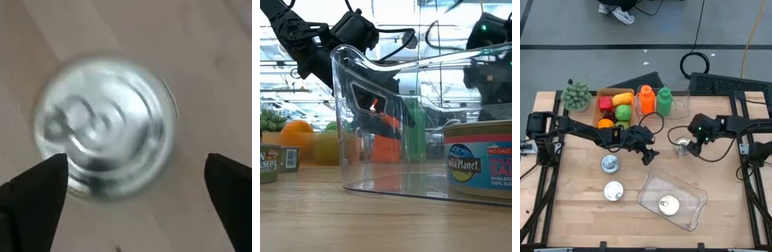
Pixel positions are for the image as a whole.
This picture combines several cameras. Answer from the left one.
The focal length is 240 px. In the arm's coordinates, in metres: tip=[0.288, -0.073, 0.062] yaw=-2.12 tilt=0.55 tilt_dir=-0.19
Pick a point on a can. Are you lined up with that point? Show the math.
Can: pixel (105, 127)
Going straight down, the gripper lands at: (145, 161)
Offset right in the picture ≈ -0.028 m
Offset up in the picture ≈ 0.024 m
Picture right, in the arm's axes = (cos(yaw), sin(yaw)) = (cos(-2.12), sin(-2.12)) = (-0.522, -0.853)
Picture up, in the arm's axes = (-sin(yaw), cos(yaw)) = (0.853, -0.522)
Move = offset right × picture right + offset up × picture up = -0.028 × (-0.522, -0.853) + 0.024 × (0.853, -0.522) = (0.035, 0.011) m
Goal = tip + move = (0.288, -0.073) + (0.035, 0.011) = (0.323, -0.062) m
Length of the move = √(0.035² + 0.011²) = 0.037 m
Lined up (within 0.02 m)? 0.037 ≥ 0.02, so no
